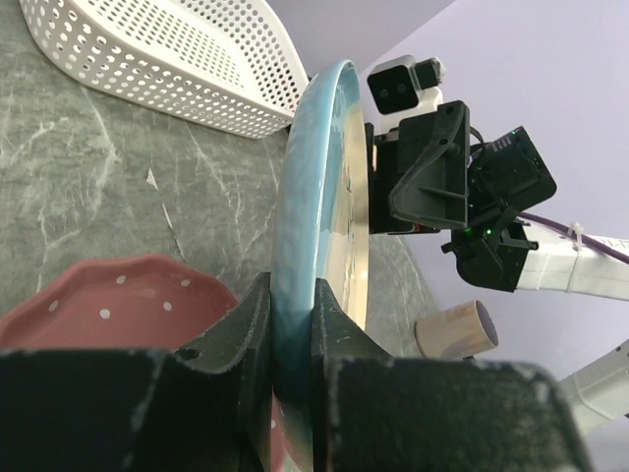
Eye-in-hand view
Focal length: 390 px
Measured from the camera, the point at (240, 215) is 45 centimeters away.
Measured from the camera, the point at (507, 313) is 82 centimeters away.
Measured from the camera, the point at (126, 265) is 25 centimeters away.
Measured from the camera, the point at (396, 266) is 76 centimeters away.
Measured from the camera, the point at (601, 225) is 72 centimeters away.
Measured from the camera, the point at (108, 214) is 32 centimeters away.
